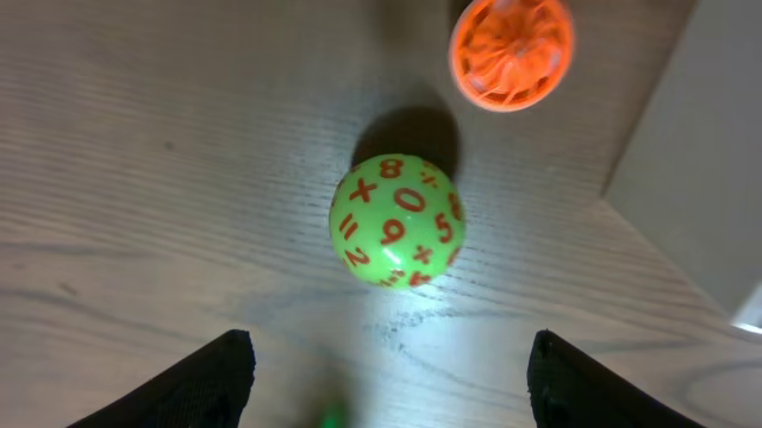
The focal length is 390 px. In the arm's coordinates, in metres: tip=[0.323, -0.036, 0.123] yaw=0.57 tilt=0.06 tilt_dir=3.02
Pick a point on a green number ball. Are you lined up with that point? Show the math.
Green number ball: at (398, 214)
Where the gripper would land: (389, 226)
Error right in the image ≈ 0.004 m
Error up in the image ≈ 0.005 m
Image right, in the arm's axes = (cos(yaw), sin(yaw)) = (cos(0.57), sin(0.57)) = (0.842, 0.540)
Image up, in the arm's axes = (-sin(yaw), cos(yaw)) = (-0.540, 0.842)
Move = error right × image right + error up × image up = 0.004 × (0.842, 0.540) + 0.005 × (-0.540, 0.842) = (0.001, 0.006) m
Goal = tip + move = (0.323, -0.036) + (0.001, 0.006) = (0.324, -0.030) m
Length of the move = √(0.001² + 0.006²) = 0.006 m
Lined up (within 0.02 m)? 0.006 < 0.02, so yes
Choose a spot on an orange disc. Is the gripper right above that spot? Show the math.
Orange disc: at (512, 43)
Where the gripper would land: (389, 226)
Error right in the image ≈ 0.050 m
Error up in the image ≈ 0.070 m
Image right, in the arm's axes = (cos(yaw), sin(yaw)) = (cos(0.57), sin(0.57)) = (0.842, 0.540)
Image up, in the arm's axes = (-sin(yaw), cos(yaw)) = (-0.540, 0.842)
Move = error right × image right + error up × image up = 0.050 × (0.842, 0.540) + 0.070 × (-0.540, 0.842) = (0.004, 0.086) m
Goal = tip + move = (0.323, -0.036) + (0.004, 0.086) = (0.327, 0.050) m
Length of the move = √(0.004² + 0.086²) = 0.086 m
Lined up (within 0.02 m)? 0.086 ≥ 0.02, so no
